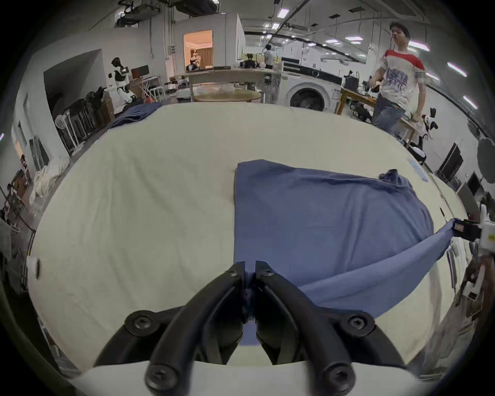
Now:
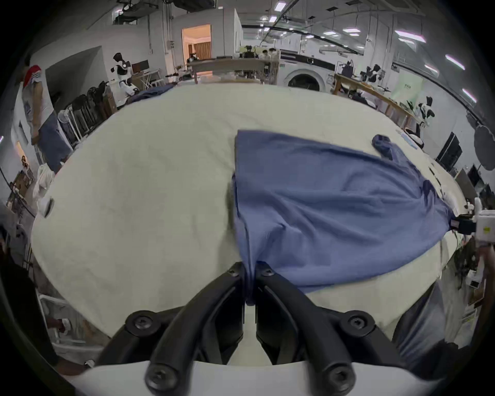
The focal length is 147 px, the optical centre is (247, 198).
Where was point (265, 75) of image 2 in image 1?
[266, 86]
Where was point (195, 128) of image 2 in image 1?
[164, 204]
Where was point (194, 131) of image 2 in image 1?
[162, 212]
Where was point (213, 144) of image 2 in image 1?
[184, 246]
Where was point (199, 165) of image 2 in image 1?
[168, 287]
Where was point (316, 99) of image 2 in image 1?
[325, 127]
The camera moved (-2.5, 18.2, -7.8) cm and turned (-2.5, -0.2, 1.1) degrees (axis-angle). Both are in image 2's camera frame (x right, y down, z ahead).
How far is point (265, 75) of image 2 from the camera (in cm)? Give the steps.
Match in image 1: (266, 86)
Lens distortion: too large to triangulate
Depth ≈ 128.8 cm
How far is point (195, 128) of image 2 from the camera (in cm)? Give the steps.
Match in image 1: (164, 204)
Lens distortion: too large to triangulate
Depth ≈ 32.9 cm
